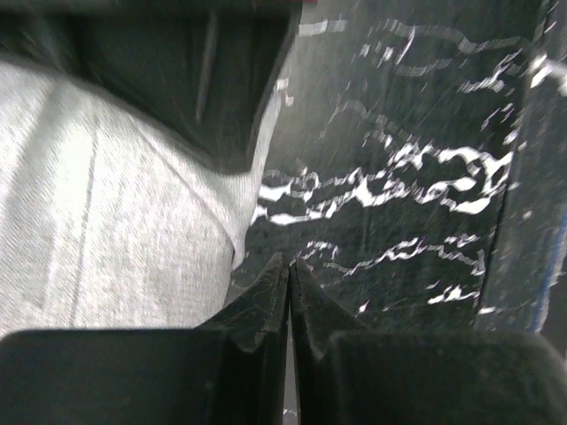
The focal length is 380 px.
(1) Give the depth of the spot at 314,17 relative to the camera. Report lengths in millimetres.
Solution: It's roughly 175 mm from the lens.
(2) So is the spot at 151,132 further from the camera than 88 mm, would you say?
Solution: Yep.
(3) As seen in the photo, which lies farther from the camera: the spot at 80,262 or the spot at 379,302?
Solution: Probably the spot at 379,302.
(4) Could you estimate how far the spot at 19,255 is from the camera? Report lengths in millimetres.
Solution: Maybe 157 mm.
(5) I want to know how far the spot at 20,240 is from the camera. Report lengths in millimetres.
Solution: The camera is 156 mm from the spot at 20,240.
